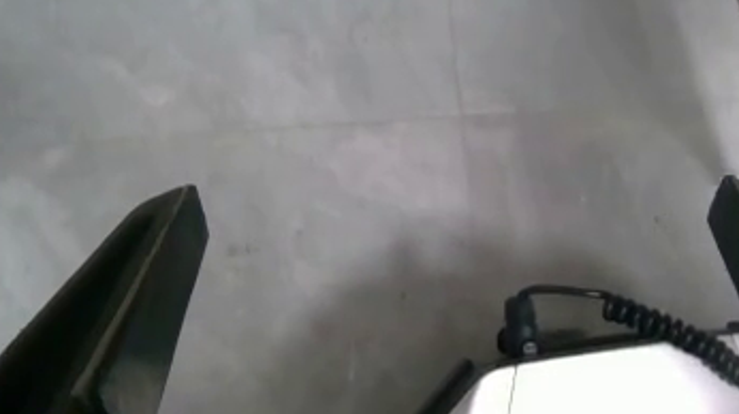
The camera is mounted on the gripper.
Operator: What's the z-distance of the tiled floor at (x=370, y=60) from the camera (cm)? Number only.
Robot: 76.1
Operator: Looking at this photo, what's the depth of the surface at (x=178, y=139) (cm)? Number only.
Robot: 73.2
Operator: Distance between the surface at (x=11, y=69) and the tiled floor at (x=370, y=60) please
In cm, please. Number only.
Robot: 37.0
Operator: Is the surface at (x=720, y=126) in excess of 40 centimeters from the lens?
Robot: yes
